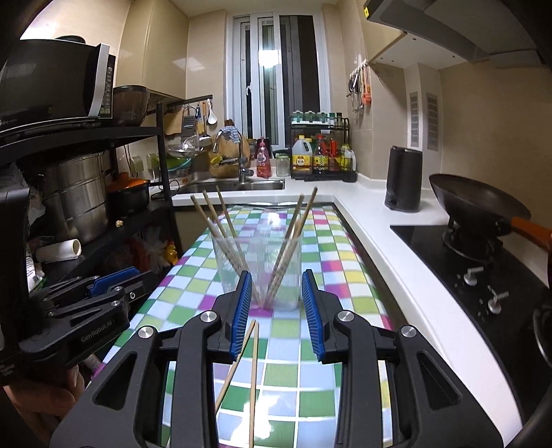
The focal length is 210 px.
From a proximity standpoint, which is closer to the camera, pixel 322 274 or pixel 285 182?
pixel 322 274

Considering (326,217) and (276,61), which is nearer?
(326,217)

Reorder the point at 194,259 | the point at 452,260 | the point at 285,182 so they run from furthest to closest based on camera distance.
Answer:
the point at 285,182
the point at 194,259
the point at 452,260

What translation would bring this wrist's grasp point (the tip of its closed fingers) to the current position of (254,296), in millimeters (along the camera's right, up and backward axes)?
(-40, -97, -253)

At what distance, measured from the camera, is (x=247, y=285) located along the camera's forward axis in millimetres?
108

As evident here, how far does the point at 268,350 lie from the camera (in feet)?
0.957

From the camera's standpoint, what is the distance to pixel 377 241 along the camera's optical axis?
1.646 ft

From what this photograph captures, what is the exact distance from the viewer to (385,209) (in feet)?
2.431

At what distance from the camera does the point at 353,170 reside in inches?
46.20

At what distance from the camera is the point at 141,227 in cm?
75.3

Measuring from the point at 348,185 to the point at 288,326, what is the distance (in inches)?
38.55

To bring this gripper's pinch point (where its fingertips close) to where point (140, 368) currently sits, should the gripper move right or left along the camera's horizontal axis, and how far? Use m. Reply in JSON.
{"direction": "left", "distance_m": 0.045}

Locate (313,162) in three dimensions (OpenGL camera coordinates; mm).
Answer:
(237, 402, -1285)

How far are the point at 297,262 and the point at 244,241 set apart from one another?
0.093 metres

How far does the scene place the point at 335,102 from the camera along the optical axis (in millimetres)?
1283

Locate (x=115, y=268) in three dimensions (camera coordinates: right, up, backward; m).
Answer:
(-0.666, -0.178, -0.684)

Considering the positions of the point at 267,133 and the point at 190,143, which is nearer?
the point at 190,143

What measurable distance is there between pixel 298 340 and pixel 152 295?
1.079ft

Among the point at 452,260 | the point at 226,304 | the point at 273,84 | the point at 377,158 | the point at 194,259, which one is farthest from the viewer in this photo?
the point at 273,84

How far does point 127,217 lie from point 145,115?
1.498ft

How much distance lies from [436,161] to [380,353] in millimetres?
1135

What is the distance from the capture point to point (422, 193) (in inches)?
34.45

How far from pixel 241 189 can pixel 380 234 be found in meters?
0.971

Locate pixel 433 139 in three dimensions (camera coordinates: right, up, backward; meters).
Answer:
(0.782, 0.430, -0.764)

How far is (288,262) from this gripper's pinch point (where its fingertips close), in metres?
0.219

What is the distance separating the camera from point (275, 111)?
1.423m

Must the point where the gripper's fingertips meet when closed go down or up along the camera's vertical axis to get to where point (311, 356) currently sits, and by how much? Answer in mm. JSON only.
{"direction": "down", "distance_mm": 164}
